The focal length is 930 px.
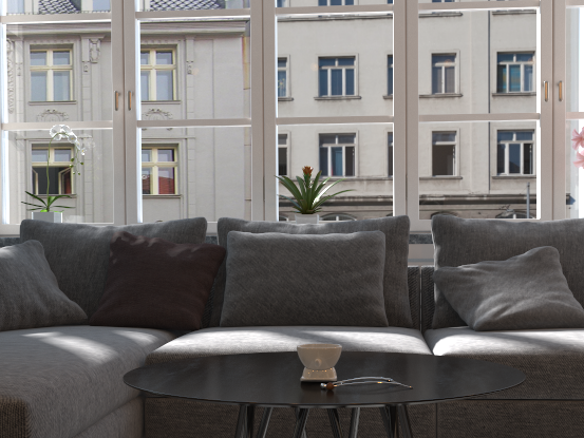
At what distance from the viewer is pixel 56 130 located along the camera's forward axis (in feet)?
14.7

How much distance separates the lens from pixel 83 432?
249 centimetres

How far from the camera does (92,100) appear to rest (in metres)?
62.9

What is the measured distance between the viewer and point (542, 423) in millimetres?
2916

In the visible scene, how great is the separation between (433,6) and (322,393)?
3.20m

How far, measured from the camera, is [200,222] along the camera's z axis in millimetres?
4012

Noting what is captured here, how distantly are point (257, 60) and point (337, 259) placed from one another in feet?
4.33

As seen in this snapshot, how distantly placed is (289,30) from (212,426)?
59472 mm

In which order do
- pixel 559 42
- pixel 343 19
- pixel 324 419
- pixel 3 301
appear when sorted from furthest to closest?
pixel 343 19
pixel 559 42
pixel 3 301
pixel 324 419

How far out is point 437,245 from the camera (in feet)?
12.7

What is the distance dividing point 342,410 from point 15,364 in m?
1.06

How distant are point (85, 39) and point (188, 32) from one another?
23.4 feet

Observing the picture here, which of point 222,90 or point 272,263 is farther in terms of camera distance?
point 222,90

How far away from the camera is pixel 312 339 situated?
3172mm

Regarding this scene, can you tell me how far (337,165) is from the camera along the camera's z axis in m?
60.2

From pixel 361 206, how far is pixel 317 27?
11762 mm

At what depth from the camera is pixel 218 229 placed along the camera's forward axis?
4.01m

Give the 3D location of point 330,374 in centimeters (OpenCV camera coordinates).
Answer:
(8, 31, 184)

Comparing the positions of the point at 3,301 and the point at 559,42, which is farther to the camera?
the point at 559,42

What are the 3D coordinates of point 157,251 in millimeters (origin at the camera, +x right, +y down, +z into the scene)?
(-549, 135, 3825)

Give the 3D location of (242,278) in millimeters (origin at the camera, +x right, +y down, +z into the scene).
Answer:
(-198, 237, 3712)

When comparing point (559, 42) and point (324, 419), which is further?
point (559, 42)

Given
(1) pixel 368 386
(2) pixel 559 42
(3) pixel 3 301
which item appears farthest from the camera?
(2) pixel 559 42
